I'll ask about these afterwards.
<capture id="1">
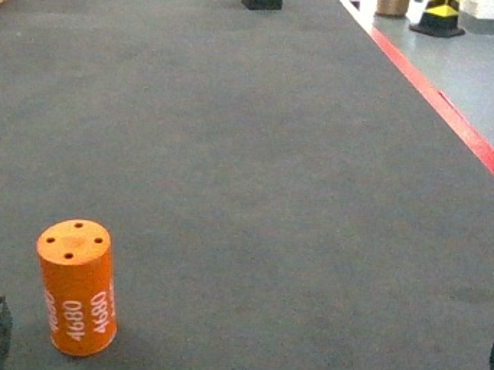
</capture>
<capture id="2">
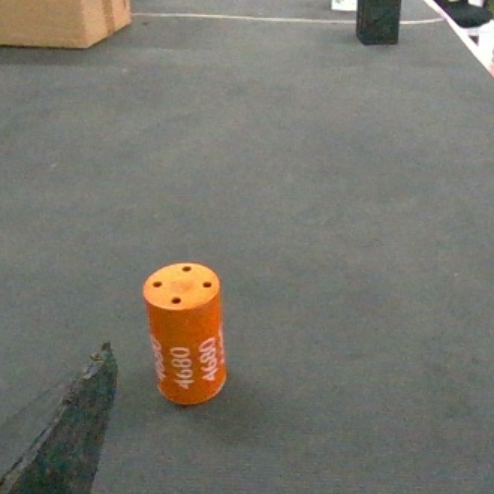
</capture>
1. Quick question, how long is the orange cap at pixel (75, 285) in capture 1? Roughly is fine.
9 centimeters
